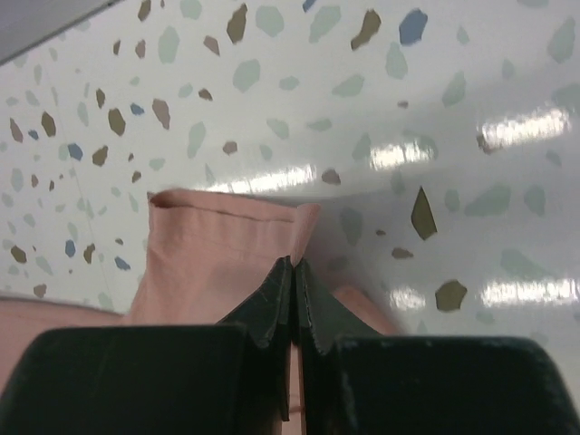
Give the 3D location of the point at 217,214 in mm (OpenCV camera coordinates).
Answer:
(-51, -6, 229)

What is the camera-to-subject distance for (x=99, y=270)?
0.927ft

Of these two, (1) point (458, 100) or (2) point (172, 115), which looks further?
(2) point (172, 115)

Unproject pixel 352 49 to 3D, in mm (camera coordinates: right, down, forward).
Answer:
(28, -88, 180)

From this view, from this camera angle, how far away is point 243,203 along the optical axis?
219 millimetres

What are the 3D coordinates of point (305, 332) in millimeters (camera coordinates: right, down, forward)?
(2, 23, 74)

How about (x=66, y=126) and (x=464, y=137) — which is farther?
(x=66, y=126)

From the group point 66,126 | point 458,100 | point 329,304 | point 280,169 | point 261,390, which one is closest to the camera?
point 261,390

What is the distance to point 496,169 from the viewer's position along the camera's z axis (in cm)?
16.8

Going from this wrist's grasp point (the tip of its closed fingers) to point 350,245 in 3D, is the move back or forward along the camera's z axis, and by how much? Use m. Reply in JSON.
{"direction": "forward", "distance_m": 0.052}

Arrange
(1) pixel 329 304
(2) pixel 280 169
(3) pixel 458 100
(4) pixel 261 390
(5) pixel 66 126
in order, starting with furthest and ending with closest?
(5) pixel 66 126, (2) pixel 280 169, (3) pixel 458 100, (1) pixel 329 304, (4) pixel 261 390

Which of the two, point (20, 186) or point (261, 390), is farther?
point (20, 186)

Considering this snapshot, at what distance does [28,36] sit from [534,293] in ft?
1.20

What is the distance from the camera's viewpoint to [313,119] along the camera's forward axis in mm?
195

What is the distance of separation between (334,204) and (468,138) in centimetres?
7.4

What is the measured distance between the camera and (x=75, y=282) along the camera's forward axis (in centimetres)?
29.7

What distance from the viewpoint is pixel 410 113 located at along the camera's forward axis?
6.94 inches

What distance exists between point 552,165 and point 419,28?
0.288 feet

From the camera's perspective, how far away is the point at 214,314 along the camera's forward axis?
9.54 inches

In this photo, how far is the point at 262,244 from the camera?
221mm

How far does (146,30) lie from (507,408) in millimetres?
261

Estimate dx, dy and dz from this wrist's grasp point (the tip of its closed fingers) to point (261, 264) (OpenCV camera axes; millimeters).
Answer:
(-21, 8, 74)

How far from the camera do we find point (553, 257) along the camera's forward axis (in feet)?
0.55

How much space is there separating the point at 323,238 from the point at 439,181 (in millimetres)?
70

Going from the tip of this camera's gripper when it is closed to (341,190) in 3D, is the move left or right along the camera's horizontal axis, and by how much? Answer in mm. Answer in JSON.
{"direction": "right", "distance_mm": 26}

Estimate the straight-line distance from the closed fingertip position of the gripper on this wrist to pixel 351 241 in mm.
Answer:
61

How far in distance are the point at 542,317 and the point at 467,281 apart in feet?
0.12
